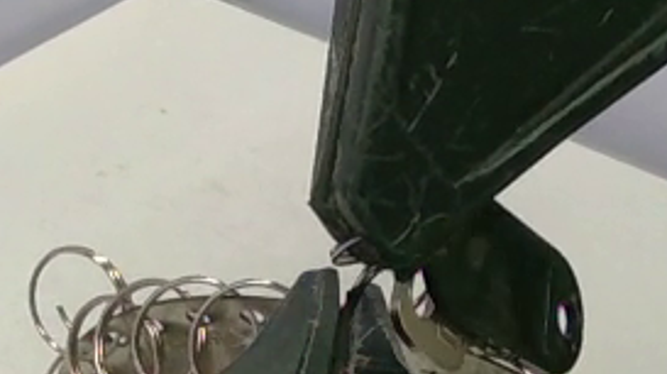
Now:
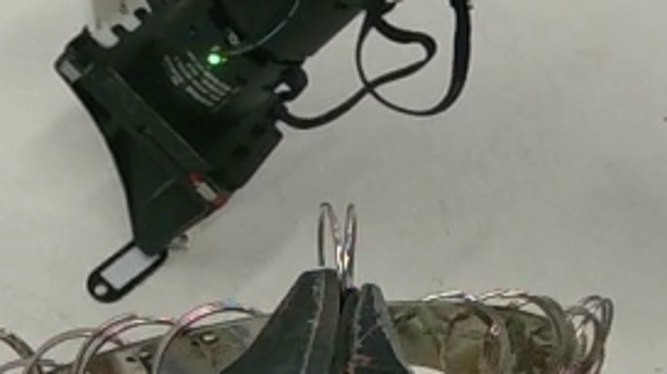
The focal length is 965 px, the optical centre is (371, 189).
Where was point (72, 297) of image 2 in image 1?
out of view
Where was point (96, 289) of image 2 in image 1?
out of view
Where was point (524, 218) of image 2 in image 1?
out of view
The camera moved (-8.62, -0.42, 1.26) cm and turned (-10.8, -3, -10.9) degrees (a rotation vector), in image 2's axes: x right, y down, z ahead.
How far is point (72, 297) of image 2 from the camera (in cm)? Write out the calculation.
Match in image 1: out of view, so can't triangulate
Estimated depth ≈ 49.4 cm
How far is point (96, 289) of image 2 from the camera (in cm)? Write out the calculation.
Match in image 1: out of view, so can't triangulate
Estimated depth ≈ 49.8 cm
